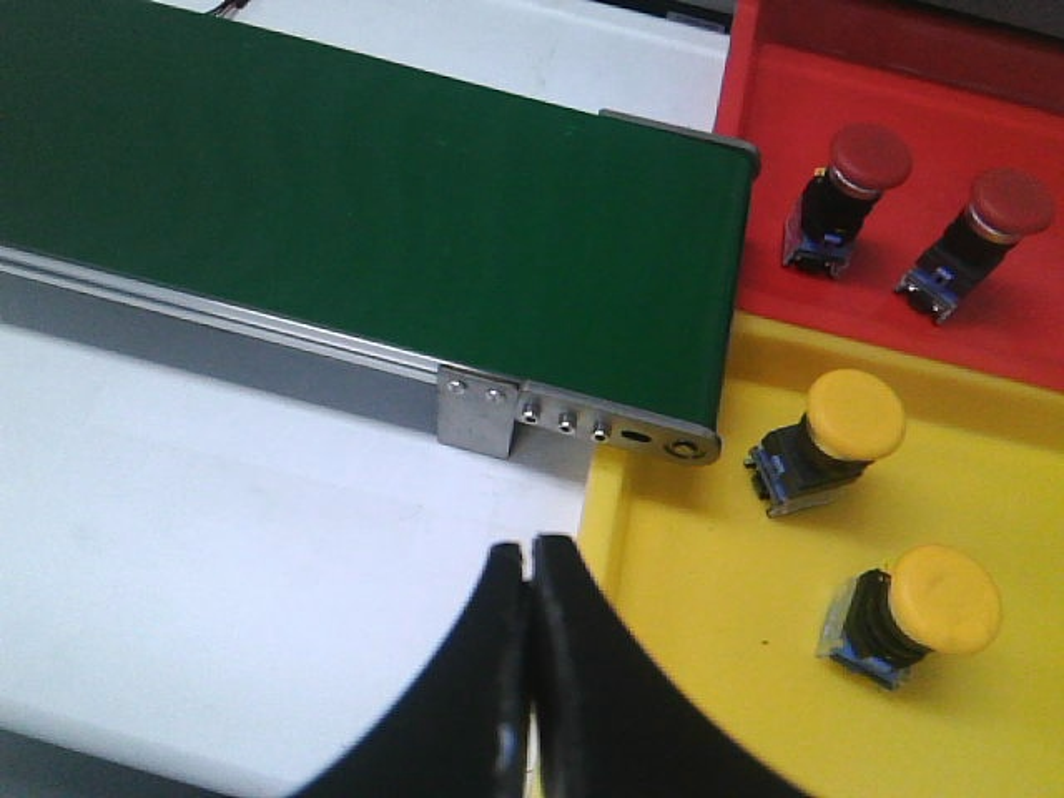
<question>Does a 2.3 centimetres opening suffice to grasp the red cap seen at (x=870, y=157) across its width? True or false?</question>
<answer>false</answer>
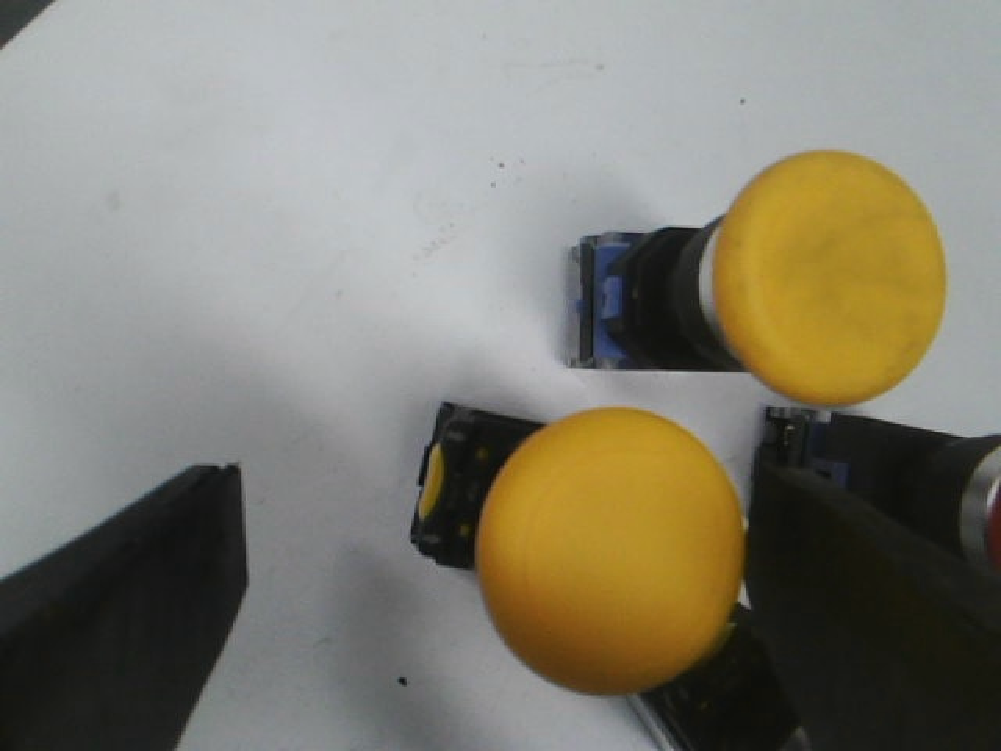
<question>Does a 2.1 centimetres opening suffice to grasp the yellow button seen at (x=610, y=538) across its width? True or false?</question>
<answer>false</answer>
